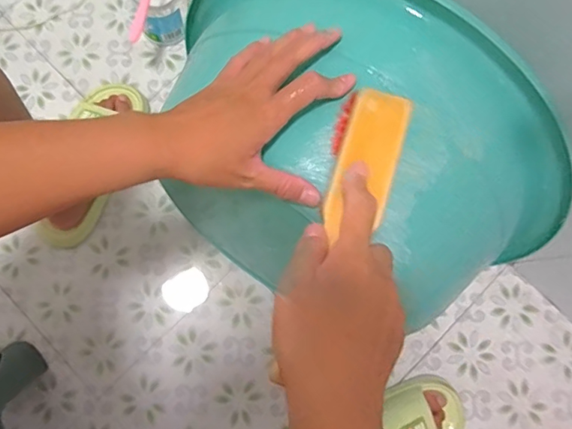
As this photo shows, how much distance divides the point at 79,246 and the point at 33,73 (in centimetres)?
31.7

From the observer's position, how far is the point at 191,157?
1.066ft

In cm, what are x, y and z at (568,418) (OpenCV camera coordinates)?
(42.5, 30.9, 80.1)

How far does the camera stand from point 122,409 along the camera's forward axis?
72.4cm

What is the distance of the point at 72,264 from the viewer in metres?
0.75

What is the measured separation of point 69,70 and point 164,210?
0.991 feet

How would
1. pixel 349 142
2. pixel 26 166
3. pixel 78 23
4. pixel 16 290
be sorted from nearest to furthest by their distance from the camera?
pixel 26 166, pixel 349 142, pixel 16 290, pixel 78 23

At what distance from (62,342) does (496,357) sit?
0.67 meters

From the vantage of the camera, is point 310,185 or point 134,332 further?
point 134,332

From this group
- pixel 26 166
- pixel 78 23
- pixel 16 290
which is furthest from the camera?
pixel 78 23

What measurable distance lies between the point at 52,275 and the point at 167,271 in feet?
0.60

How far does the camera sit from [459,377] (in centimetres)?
77.4

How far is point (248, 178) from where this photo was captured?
35.0 cm

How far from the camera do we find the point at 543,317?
821mm

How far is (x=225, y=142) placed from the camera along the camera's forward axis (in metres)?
0.33

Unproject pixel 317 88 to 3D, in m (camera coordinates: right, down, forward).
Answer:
(0.021, -0.090, 0.346)

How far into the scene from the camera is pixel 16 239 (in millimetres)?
742

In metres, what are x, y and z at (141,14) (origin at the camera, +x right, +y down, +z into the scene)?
(-0.215, -0.296, 0.691)

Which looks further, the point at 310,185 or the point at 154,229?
the point at 154,229

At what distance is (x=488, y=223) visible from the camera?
443mm

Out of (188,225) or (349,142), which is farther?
(188,225)

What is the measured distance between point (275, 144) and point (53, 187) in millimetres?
164
